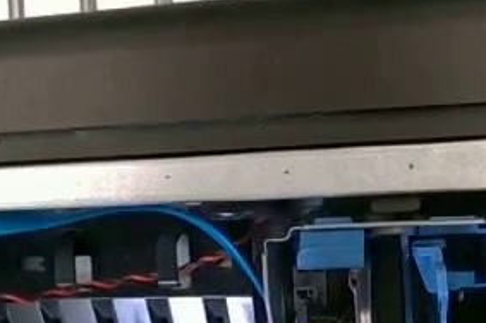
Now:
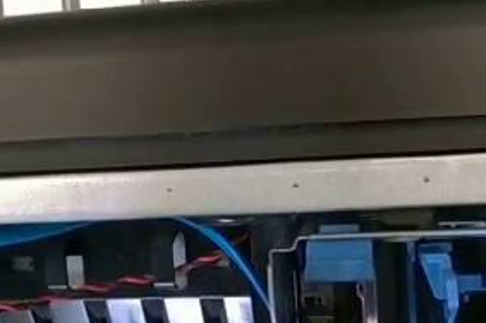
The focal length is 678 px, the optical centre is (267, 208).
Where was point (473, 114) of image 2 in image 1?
[454, 103]
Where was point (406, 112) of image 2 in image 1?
[390, 102]
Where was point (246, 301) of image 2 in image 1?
[248, 301]
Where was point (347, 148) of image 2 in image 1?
[336, 137]
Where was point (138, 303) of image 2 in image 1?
[143, 302]
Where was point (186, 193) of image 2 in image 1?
[183, 180]
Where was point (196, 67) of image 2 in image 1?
[194, 61]
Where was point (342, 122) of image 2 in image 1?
[331, 112]
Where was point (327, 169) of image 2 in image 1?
[316, 157]
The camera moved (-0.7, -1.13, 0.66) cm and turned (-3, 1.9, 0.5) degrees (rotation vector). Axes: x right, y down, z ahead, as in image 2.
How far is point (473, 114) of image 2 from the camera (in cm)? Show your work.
Same point in image 1: (454, 103)
Lens distortion: small
Corrected for the turn = (454, 103) rotated by (3, -1.9, -0.5) degrees = (431, 66)
Parallax in y = 66 − 114 = -48 px
Pixels from centre = 66 − 208 = -142 px
Depth = (focal length × move down − pixels from centre × move ahead) ÷ parallax = (678 × (-1.13) − (-142) × 0.66) ÷ (-48) = (-766.14 − (-93.72)) ÷ (-48) = -672.42 ÷ (-48) = 14.0 cm
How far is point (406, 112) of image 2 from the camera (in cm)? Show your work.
Same point in image 1: (390, 102)
Lens distortion: small
Corrected for the turn = (390, 102) rotated by (3, -1.9, -0.5) degrees = (367, 65)
Parallax in y = 65 − 112 = -47 px
Pixels from centre = 65 − 208 = -143 px
Depth = (focal length × move down − pixels from centre × move ahead) ÷ parallax = (678 × (-1.13) − (-143) × 0.66) ÷ (-47) = (-766.14 − (-94.38)) ÷ (-47) = -671.76 ÷ (-47) = 14.3 cm
